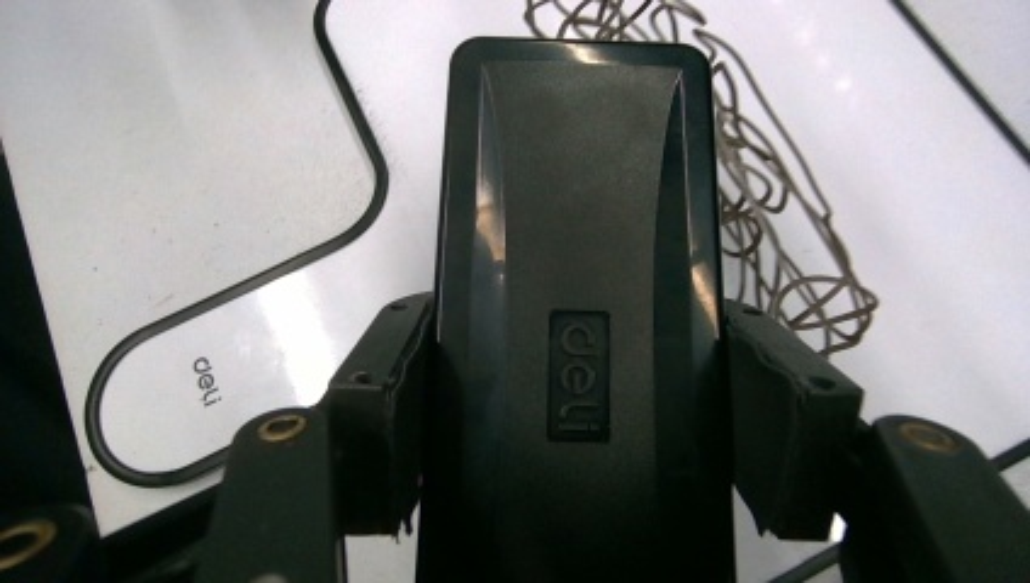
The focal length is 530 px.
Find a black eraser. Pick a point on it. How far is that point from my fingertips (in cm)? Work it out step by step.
Where the fingertips would meet: pixel (555, 322), depth ~ 11.2 cm
Black eraser: pixel (572, 302), depth ~ 7.8 cm
Forward = object depth - fingertip depth = 7.8 - 11.2 = -3.4 cm
Right of the fingertips ~ 0.0 cm
Down from the fingertips ~ -0.5 cm
Total distance = sqrt(forward**2 + right**2 + down**2) = sqrt((-3.4)**2 + 0.0**2 + (-0.5)**2) = 3.4 cm
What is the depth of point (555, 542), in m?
0.071
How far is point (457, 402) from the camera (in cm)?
7.5
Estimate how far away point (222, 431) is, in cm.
13.1
